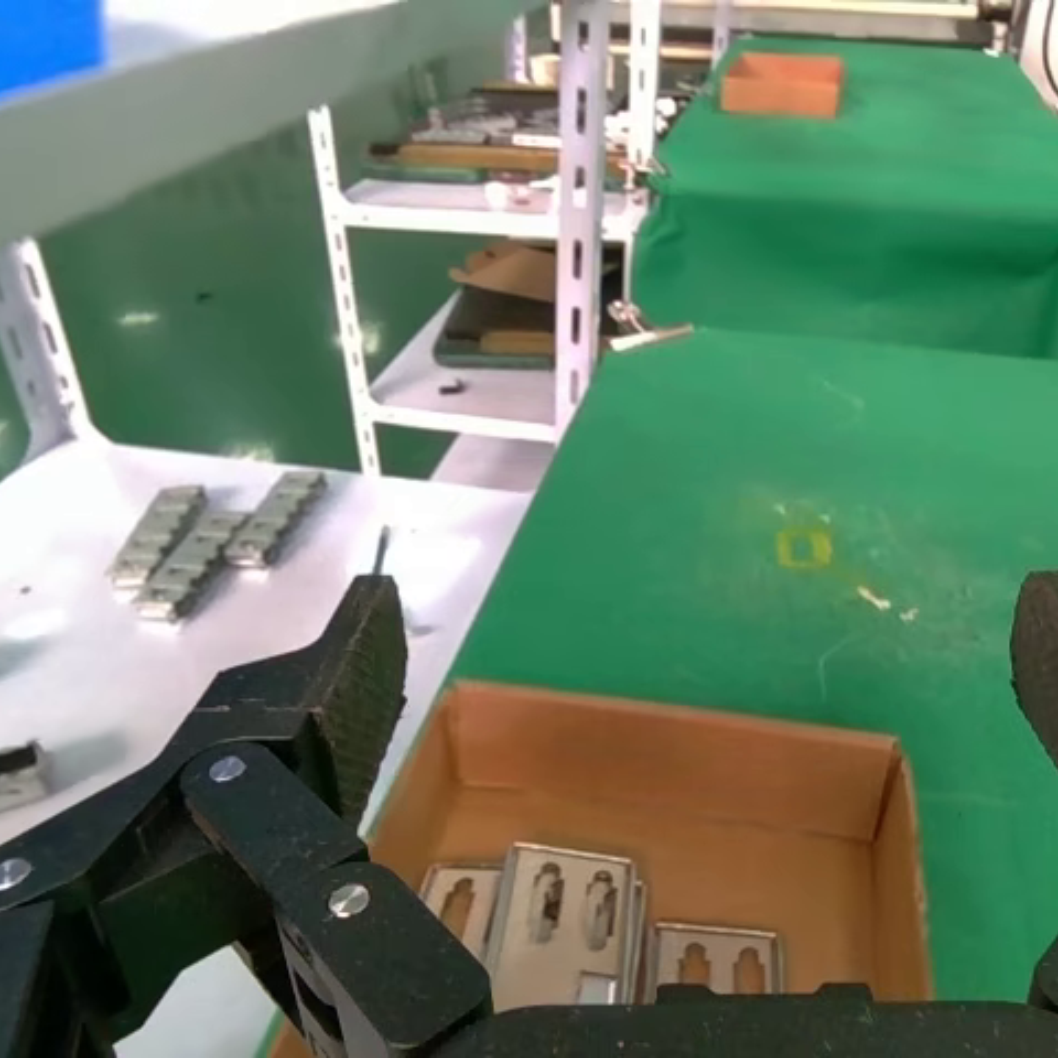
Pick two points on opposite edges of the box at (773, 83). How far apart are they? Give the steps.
Physical span ≈ 17.7 cm
Endpoints: (724, 81), (840, 87)
Span in the image = √((840 - 724)² + (87 - 81)²) = 116 px
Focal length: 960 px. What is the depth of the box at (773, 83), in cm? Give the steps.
Distance = focal length × physical span / span in the image = 960 × 17.7 / 116 = 146.5 cm
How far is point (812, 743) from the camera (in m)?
0.37
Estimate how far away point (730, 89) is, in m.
1.46
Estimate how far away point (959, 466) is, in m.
0.62
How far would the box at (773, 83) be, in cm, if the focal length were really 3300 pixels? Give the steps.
Distance = focal length × physical span / span in the image = 3300 × 17.7 / 116 = 503.5 cm
